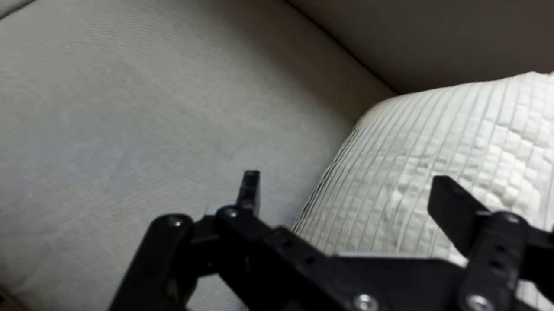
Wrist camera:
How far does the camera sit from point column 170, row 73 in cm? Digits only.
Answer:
50.5
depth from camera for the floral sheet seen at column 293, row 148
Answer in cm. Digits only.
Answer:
not in this picture
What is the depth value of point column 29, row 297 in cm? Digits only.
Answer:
39.4
